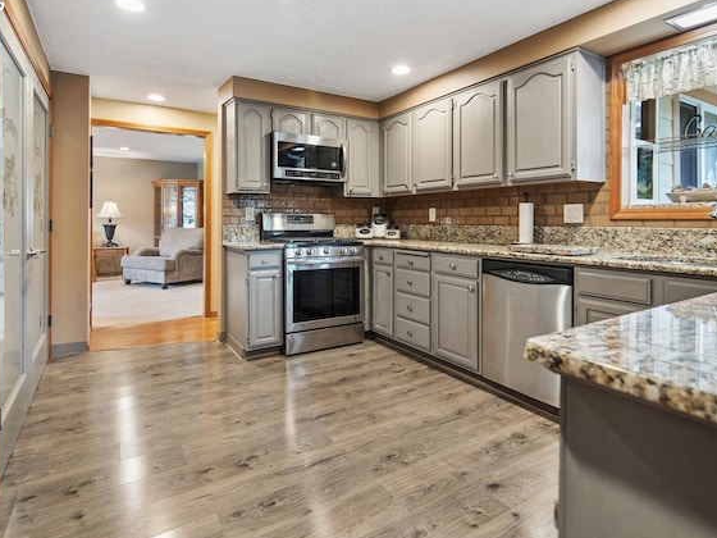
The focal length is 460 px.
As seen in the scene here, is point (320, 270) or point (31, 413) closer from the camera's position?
point (31, 413)

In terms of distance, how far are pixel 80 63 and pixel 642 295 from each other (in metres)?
4.20

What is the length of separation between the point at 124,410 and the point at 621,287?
283 cm

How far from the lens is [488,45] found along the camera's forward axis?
3.26 meters

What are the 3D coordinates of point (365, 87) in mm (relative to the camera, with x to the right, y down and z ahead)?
(64, -1679, 4239)

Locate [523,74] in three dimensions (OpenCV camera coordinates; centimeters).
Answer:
(113, -134, 316)

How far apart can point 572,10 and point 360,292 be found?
103 inches

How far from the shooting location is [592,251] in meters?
2.76

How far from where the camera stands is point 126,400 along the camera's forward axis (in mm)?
2862

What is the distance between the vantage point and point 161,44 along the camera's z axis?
3233 mm

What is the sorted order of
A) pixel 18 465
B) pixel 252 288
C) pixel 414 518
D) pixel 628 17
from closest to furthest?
pixel 414 518, pixel 18 465, pixel 628 17, pixel 252 288

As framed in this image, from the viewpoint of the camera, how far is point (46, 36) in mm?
3100

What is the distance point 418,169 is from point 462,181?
60 cm

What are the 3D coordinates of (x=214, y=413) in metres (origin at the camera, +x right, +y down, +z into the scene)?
(-0.84, 0.84, 2.68)

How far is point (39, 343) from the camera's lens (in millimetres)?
3208

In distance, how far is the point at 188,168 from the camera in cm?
993

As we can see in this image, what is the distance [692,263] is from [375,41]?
7.79 feet

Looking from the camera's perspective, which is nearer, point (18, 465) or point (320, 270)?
point (18, 465)

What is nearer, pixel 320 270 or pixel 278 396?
pixel 278 396

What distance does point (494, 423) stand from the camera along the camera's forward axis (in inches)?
100

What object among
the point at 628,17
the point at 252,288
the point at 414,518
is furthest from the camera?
the point at 252,288

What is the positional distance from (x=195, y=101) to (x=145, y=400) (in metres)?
3.13

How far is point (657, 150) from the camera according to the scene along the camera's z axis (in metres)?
2.85
